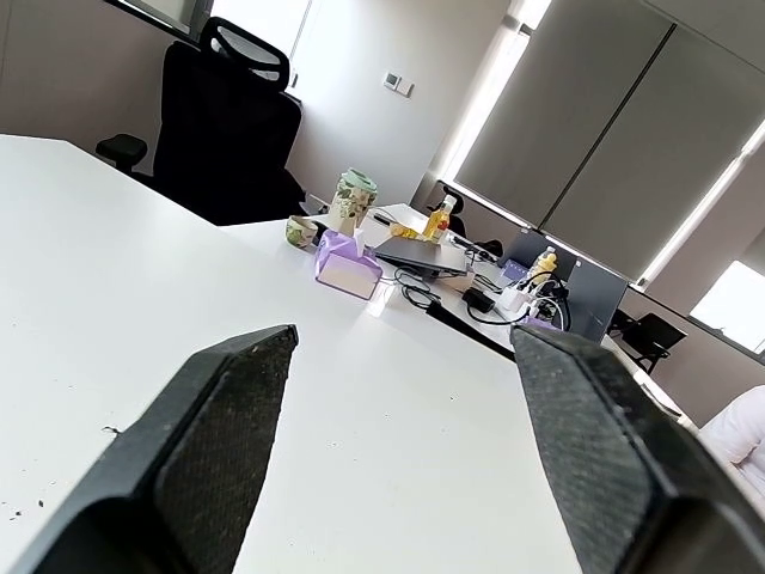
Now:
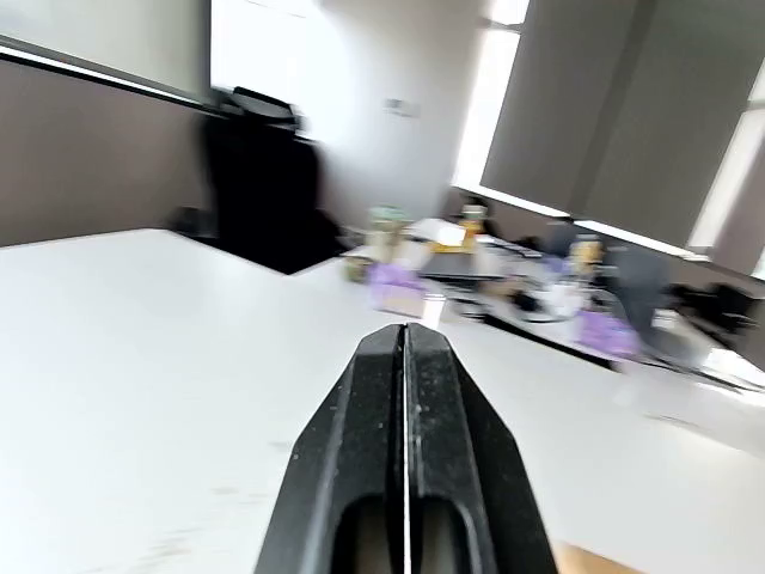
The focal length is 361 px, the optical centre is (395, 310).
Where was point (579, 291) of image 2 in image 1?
[528, 298]
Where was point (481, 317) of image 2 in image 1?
[426, 308]
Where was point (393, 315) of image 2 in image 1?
[332, 289]
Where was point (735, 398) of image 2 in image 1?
hidden
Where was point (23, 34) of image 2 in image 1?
out of view
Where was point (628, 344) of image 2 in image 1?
hidden
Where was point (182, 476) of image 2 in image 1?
out of view
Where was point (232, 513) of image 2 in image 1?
[25, 526]
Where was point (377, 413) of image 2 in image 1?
on the gripper
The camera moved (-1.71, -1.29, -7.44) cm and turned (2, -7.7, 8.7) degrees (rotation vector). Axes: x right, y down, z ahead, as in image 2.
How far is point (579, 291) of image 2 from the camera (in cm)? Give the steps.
Same point in image 1: (528, 298)
Lens distortion: small
Without the rotation = (528, 298) rotated by (-2, 7.7, -8.7) degrees = (583, 285)
Parallax in y = 285 - 291 = -6 px, too small to triangulate
Depth by eye ≈ 93.7 cm
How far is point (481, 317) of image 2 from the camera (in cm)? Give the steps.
Same point in image 1: (426, 308)
Lens distortion: small
Without the rotation = (426, 308) rotated by (-2, 7.7, -8.7) degrees = (476, 312)
Parallax in x = 476 - 481 = -5 px, too small to triangulate
Depth by eye ≈ 78.2 cm
